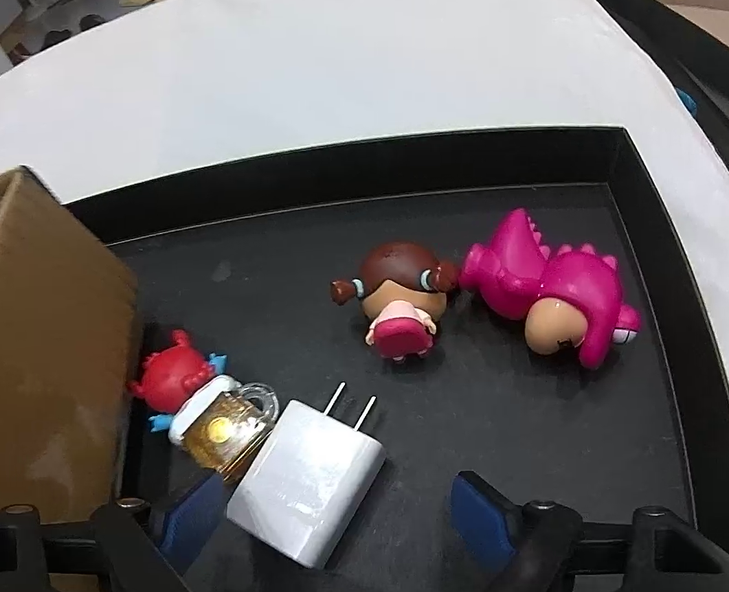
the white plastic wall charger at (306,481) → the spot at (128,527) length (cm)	8.5
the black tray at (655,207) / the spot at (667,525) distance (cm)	14.7
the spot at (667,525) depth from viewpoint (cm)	7.5
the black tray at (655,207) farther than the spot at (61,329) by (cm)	3.6
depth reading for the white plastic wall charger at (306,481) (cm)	15.5
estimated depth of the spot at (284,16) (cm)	39.9
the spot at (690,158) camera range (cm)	23.3
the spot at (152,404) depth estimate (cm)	17.9
